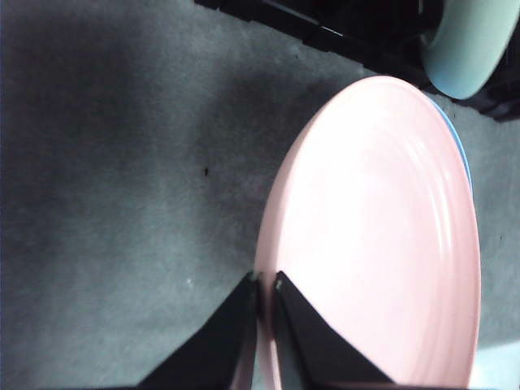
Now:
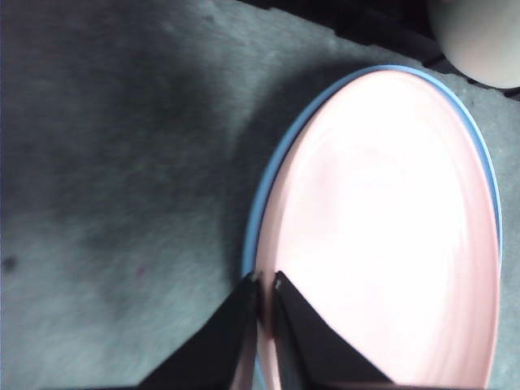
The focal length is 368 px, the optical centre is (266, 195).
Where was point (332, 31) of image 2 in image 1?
[362, 65]
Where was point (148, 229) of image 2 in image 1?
[263, 165]
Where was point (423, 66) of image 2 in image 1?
[419, 89]
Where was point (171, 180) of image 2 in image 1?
[275, 141]
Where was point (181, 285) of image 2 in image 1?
hidden
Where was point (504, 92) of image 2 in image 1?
[480, 110]
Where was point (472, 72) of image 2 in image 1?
[445, 90]
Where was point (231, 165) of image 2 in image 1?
hidden
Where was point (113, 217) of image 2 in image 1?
[248, 156]
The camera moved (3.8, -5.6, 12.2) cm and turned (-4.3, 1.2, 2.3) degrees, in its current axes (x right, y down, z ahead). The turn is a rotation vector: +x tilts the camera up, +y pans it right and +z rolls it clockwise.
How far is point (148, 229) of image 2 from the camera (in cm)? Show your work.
In image 1: (263, 165)
Lens distortion: small
With the camera's turn undone = (263, 165) rotated by (4.3, -1.2, -2.3) degrees = (253, 137)
Shift in x = 253 − 148 = 105 px
Pixels from centre = 253 − 266 = -13 px
Depth = (focal length × move right − pixels from centre × move ahead) / shift = (368 × 3.8 − (-13) × 12.2) / 105 = (1398.4 − (-158.6)) / 105 = 1557 / 105 = 14.8 cm
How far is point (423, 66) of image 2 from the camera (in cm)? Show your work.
In image 1: (419, 89)
Lens distortion: small
With the camera's turn undone = (419, 89) rotated by (4.3, -1.2, -2.3) degrees = (409, 53)
Shift in x = 409 − 423 = -14 px
Pixels from centre = 409 − 266 = 143 px
Depth = (focal length × move right − pixels from centre × move ahead) / shift = (368 × 3.8 − 143 × 12.2) / (-14) = (1398.4 − 1744.6) / (-14) = -346.2 / (-14) = 24.7 cm
